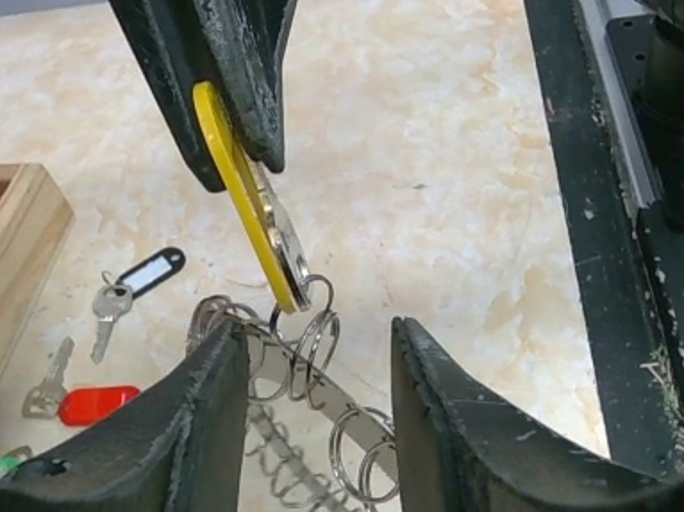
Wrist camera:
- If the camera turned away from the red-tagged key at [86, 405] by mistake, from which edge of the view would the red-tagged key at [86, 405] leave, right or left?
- left
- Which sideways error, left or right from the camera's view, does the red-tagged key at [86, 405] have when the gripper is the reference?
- left
